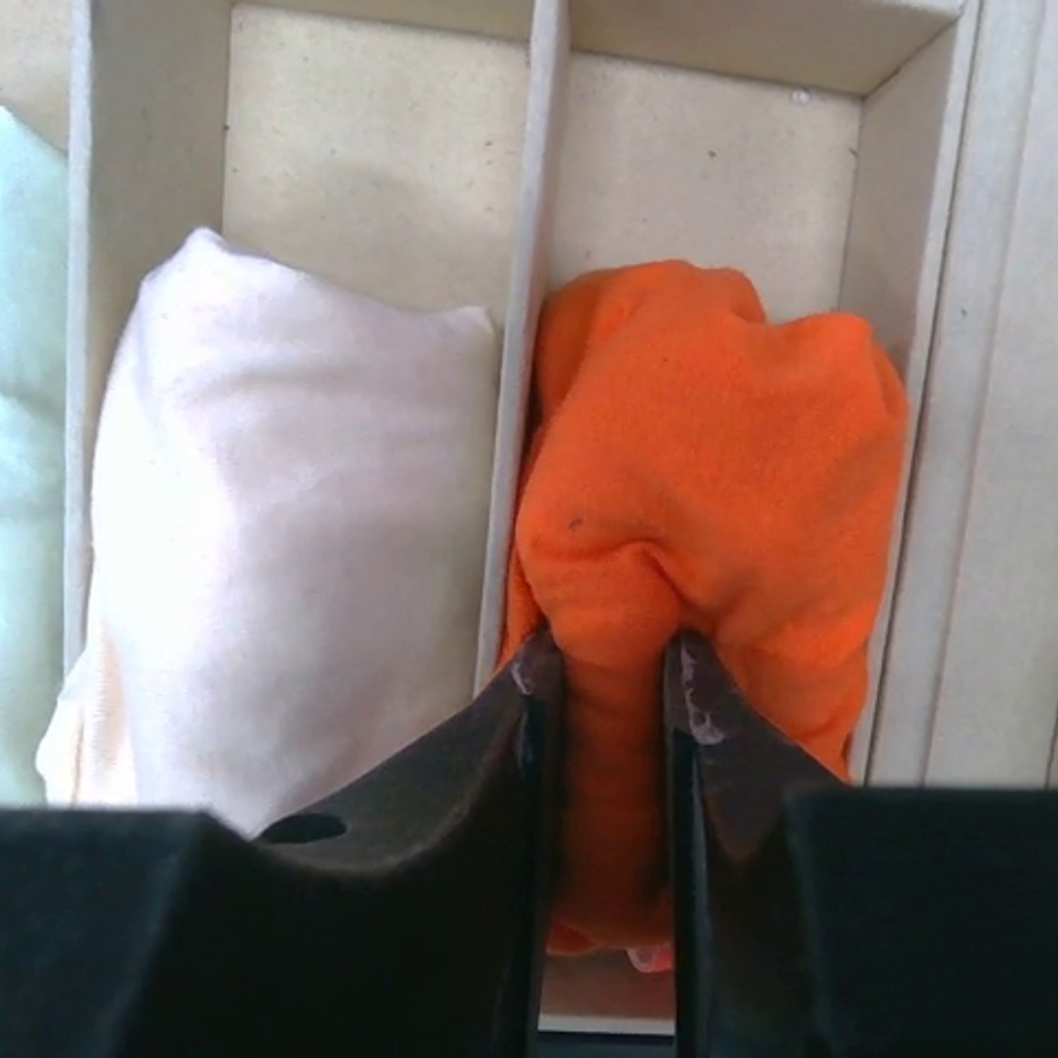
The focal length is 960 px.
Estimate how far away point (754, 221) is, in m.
0.184
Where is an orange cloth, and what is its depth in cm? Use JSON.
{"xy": [713, 472], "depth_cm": 12.8}
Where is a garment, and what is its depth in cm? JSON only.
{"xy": [296, 419], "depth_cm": 13.6}
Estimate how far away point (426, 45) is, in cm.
17.0
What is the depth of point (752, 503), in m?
0.129
